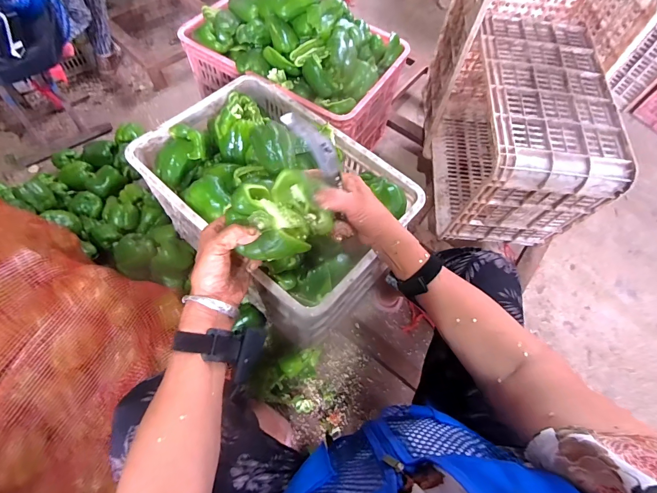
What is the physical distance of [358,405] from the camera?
873 millimetres

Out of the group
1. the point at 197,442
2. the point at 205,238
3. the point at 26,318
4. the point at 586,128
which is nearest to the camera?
the point at 197,442

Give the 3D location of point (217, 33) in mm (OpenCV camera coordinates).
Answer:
(-272, -522, 844)

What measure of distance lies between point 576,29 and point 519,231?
0.500 m

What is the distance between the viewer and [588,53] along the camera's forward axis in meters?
0.802

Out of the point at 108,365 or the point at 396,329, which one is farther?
the point at 396,329

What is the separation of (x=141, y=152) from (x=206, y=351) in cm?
51.5

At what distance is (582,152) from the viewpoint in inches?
27.81

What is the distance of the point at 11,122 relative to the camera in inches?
52.78

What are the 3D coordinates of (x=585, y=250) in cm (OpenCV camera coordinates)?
(77.6, 1.1, 104.2)

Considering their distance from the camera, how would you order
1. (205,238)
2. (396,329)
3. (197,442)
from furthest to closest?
(396,329) → (205,238) → (197,442)

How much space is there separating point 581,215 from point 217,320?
0.818 metres

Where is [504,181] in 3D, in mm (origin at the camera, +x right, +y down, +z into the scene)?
(361, -134, 707)

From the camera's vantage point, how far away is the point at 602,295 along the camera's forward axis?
0.984 metres

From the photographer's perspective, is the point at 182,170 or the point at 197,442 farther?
the point at 182,170

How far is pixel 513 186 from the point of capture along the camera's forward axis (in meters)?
0.718

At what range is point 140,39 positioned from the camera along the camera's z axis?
5.112 feet

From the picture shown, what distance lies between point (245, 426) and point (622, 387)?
97.4 cm

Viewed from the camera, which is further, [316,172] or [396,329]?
[396,329]

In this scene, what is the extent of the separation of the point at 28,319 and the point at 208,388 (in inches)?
19.81

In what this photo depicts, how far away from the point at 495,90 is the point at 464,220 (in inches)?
11.63

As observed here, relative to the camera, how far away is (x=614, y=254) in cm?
103.5

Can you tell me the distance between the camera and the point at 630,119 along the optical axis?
3.869 feet
